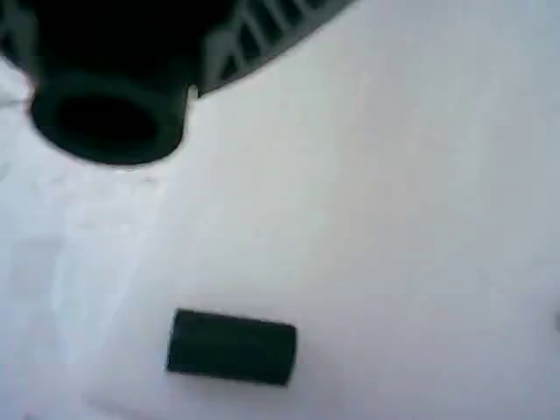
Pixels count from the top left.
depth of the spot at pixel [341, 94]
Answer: In camera coordinates, the spot at pixel [341, 94] has a depth of 266 mm.
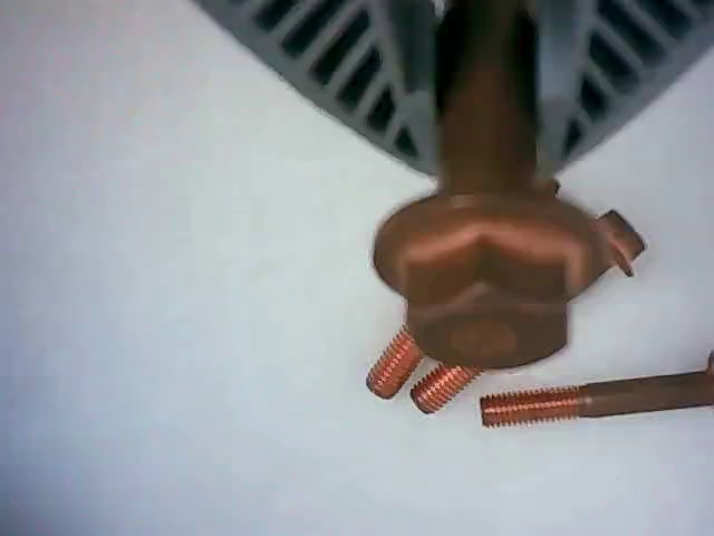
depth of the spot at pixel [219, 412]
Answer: In camera coordinates, the spot at pixel [219, 412] has a depth of 292 mm.
